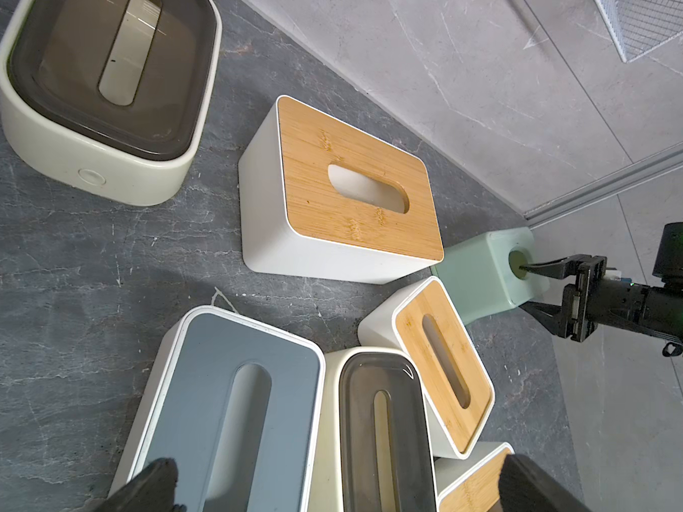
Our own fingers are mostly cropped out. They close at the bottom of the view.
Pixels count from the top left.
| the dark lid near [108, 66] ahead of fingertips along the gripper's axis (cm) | 22.2 |
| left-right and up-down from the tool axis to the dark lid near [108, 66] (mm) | left 168, up 111 |
